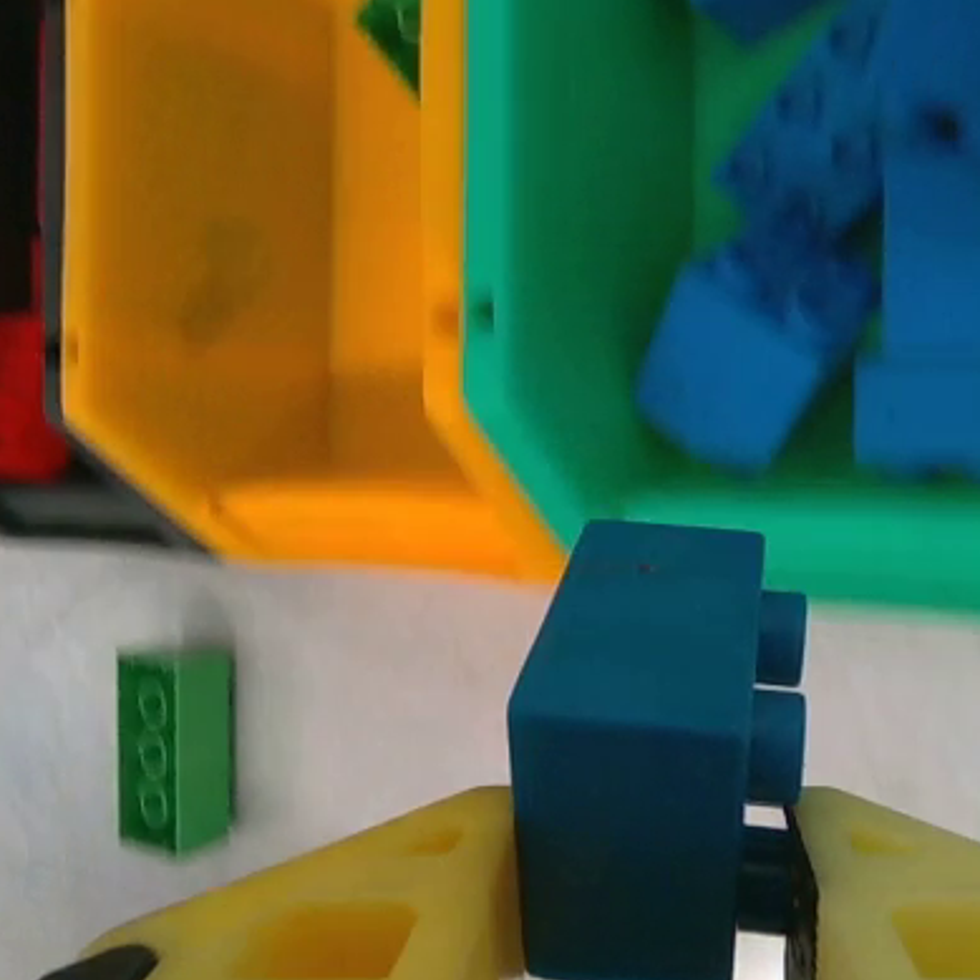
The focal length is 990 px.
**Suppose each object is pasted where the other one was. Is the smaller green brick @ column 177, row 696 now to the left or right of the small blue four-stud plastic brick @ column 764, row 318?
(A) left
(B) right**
(B) right

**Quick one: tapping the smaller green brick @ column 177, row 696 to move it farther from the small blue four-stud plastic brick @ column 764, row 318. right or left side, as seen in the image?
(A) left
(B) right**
(B) right

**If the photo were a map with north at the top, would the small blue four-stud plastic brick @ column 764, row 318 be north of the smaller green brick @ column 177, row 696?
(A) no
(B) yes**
(B) yes

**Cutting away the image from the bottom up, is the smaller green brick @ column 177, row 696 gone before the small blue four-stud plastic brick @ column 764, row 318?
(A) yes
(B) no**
(A) yes

